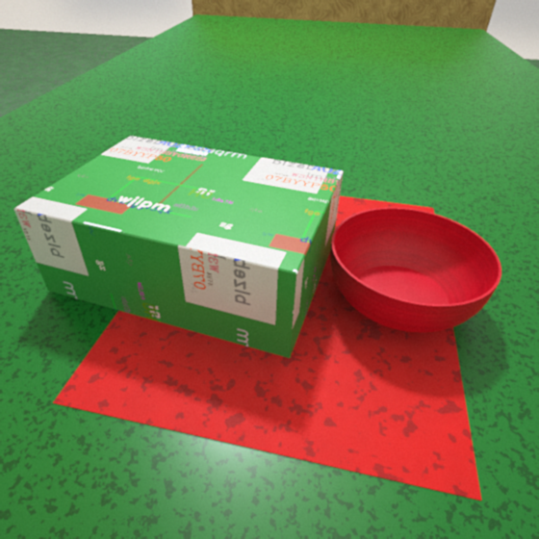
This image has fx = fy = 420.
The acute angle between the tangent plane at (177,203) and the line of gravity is 90 degrees.
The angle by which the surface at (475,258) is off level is 80 degrees.
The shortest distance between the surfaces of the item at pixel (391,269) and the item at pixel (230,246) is 0.2 in.
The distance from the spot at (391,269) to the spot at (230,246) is 6.0 in.
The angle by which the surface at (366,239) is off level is 65 degrees.
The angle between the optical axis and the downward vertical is 51 degrees.
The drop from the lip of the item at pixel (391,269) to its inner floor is 1.6 in.
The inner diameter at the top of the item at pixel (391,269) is 4.2 in.
